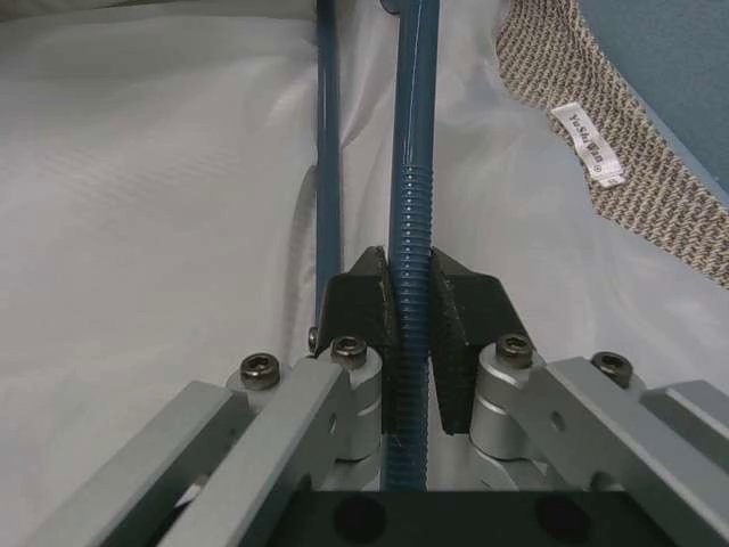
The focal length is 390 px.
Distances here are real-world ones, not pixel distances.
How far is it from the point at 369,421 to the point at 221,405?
0.040 metres

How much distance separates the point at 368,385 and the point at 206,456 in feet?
0.135

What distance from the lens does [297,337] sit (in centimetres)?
17.1

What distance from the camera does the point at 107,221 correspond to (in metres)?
0.179

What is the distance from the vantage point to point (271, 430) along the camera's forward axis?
7.8 cm

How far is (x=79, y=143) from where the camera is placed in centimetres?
19.1

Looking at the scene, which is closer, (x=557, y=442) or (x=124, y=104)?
(x=557, y=442)

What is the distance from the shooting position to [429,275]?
0.510 feet

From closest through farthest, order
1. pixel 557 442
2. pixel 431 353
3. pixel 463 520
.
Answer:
pixel 463 520 < pixel 557 442 < pixel 431 353

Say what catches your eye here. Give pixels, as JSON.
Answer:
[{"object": "blue ridged hanger bar", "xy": [412, 171]}]

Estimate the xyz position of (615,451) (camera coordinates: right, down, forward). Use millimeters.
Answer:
(48, 37, 74)

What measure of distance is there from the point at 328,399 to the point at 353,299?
0.048 m

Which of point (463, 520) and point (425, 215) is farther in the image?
point (425, 215)

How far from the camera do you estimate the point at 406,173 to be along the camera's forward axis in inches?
6.38

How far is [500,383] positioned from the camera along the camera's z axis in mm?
104

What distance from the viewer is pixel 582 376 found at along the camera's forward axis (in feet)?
0.294

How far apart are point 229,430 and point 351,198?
0.430 ft

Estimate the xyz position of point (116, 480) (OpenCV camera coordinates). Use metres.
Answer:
(-0.045, 0.041, 0.072)
